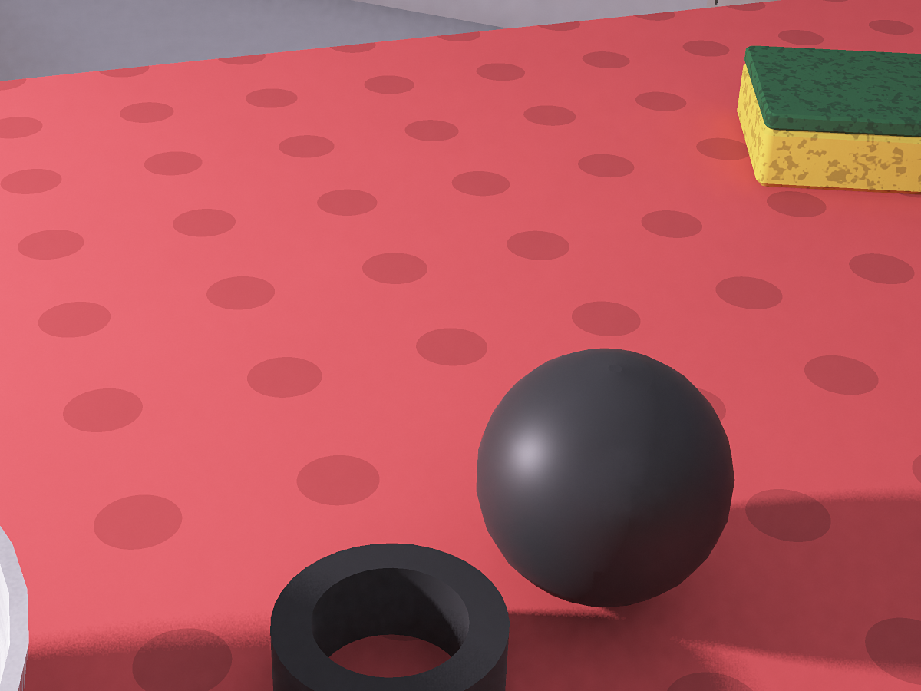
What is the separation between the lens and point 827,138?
1.637 ft

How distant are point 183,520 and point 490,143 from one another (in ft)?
0.800

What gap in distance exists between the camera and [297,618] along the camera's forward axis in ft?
0.934

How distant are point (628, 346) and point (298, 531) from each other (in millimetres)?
125

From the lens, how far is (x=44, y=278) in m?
0.438

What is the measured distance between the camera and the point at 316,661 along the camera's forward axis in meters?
0.275

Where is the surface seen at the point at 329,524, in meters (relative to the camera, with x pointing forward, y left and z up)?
(0.341, 0.032, -0.043)

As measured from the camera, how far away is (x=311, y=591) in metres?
0.292

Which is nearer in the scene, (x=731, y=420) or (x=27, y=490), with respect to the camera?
(x=27, y=490)

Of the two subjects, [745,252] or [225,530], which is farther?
[745,252]

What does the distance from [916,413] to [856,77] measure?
18.5 cm

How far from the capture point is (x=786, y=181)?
50.8 cm

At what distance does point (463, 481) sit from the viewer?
0.357 meters

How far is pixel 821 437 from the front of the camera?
378 mm

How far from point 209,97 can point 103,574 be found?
0.948ft

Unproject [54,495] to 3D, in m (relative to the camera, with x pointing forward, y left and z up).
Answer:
(0.347, 0.100, -0.037)
